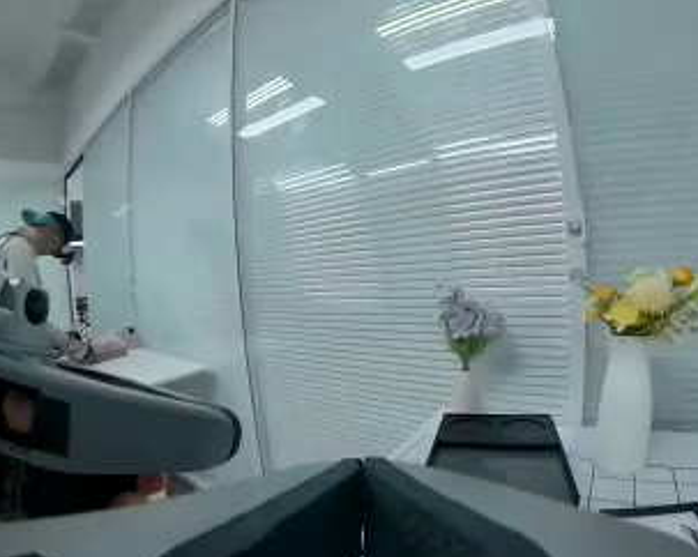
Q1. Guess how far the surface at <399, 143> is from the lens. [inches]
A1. Maybe 35.3 in.

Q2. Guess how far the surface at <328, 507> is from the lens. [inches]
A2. Maybe 3.1 in.

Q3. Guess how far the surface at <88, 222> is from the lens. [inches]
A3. Maybe 100.9 in.

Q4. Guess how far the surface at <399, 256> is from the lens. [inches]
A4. Maybe 35.9 in.

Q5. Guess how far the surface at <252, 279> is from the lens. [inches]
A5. Maybe 50.1 in.

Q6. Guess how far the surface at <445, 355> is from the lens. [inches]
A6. Maybe 33.3 in.

